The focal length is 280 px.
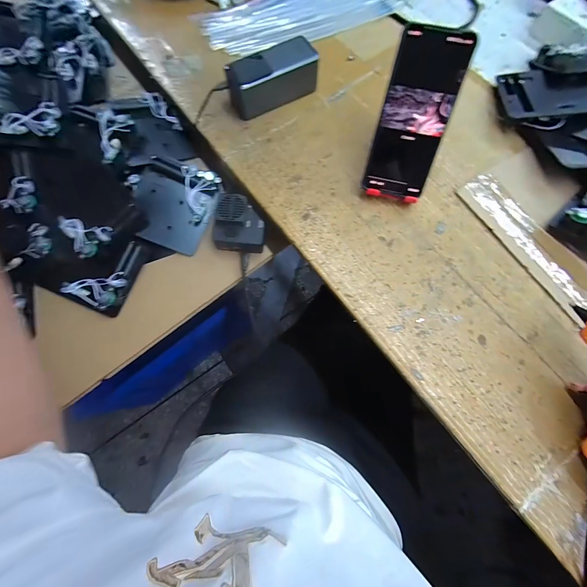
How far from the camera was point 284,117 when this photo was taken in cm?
42.7

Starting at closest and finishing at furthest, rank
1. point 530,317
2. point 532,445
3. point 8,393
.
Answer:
point 8,393
point 532,445
point 530,317

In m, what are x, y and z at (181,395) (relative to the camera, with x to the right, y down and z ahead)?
(-0.420, 0.383, 1.059)

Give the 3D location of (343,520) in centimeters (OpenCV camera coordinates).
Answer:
(5.3, 24.1, 29.7)

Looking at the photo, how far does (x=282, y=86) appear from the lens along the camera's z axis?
408 millimetres

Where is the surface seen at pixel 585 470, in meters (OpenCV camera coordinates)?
(0.297, 0.179, 0.284)

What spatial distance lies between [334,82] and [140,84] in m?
0.351

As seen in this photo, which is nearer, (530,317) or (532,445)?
(532,445)

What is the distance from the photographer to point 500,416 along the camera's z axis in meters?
0.302

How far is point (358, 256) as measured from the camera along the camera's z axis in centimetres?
35.9

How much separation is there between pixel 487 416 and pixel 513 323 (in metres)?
0.114

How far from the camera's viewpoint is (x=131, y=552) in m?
0.172

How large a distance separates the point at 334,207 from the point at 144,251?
0.900 feet

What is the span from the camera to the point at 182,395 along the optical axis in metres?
1.058

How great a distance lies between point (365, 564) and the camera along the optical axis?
25.3 centimetres

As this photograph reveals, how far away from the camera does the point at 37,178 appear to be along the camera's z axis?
40.2cm

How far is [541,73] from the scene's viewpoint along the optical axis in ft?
1.416

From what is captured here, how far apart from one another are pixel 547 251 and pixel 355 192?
251 mm

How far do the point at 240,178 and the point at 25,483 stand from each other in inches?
14.57

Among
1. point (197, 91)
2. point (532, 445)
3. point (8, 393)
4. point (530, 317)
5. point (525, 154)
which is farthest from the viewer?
point (197, 91)

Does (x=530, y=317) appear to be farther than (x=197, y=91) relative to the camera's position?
No

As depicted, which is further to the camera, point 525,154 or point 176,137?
point 176,137

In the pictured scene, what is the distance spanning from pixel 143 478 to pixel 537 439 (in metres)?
1.199
